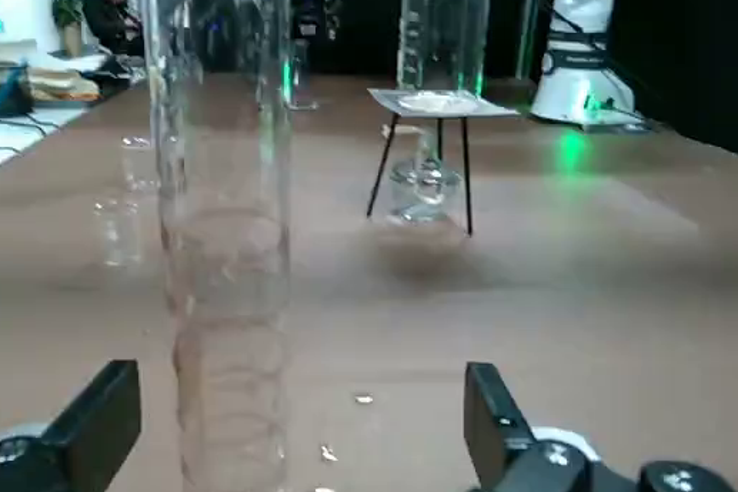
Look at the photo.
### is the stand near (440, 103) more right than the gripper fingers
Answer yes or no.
yes

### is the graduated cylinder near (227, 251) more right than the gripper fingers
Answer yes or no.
no

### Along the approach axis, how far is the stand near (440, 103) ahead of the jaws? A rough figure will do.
The stand near (440, 103) is 42 cm ahead.

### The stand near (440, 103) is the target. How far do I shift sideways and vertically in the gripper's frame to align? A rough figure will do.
It's 11 cm right and 9 cm up in the gripper's frame.

